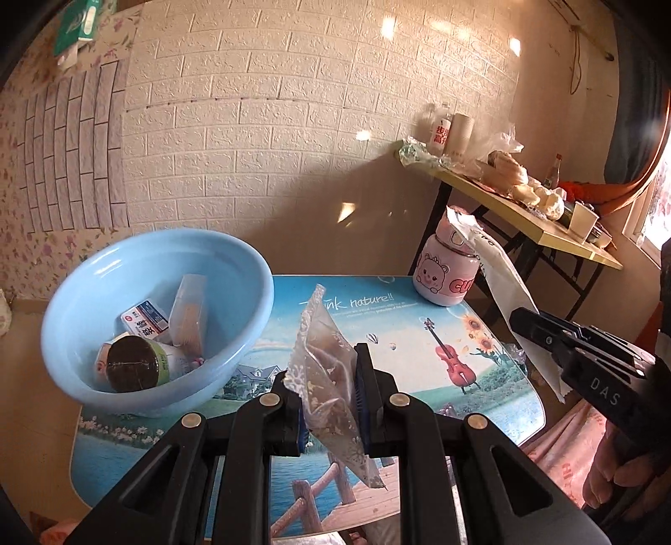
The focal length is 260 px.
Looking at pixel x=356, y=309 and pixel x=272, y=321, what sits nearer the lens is pixel x=272, y=321.
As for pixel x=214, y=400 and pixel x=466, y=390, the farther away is pixel x=466, y=390.
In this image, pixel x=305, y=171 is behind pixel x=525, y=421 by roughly 504 millimeters.
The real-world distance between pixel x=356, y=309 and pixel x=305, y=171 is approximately 542 millimeters.
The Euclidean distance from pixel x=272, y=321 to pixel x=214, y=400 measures 133 millimeters.
